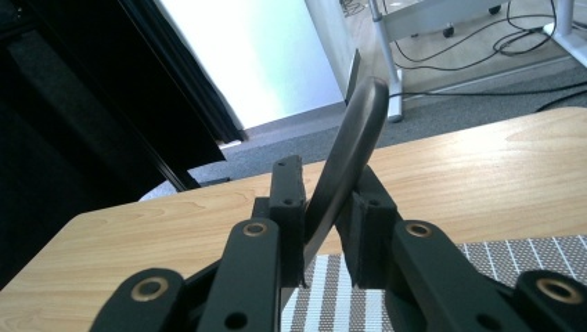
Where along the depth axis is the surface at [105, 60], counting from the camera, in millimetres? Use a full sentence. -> From the viewpoint of this photo, the surface at [105, 60] is 1263 mm away.
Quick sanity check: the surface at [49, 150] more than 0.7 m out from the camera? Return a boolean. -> True
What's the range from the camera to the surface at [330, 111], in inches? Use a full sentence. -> Measured from the camera, the surface at [330, 111] is 70.2 in away.
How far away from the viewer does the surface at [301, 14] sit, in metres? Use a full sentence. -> The z-distance from the camera to the surface at [301, 14] is 1.498 m.
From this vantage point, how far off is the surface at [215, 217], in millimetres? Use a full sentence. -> In this image, the depth of the surface at [215, 217] is roughly 385 mm.
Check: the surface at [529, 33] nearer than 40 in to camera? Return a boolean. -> False
